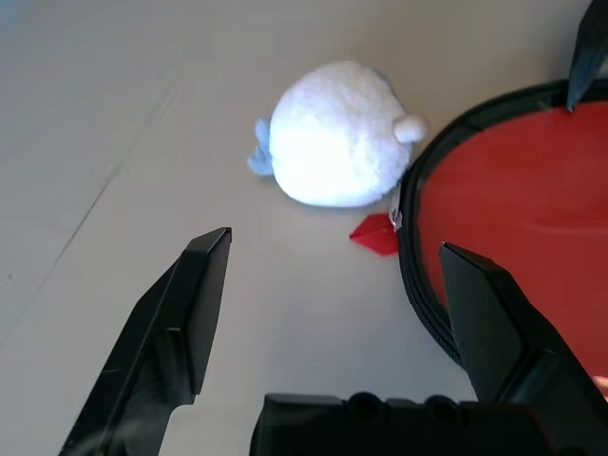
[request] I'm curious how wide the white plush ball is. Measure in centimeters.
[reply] 8.5 cm
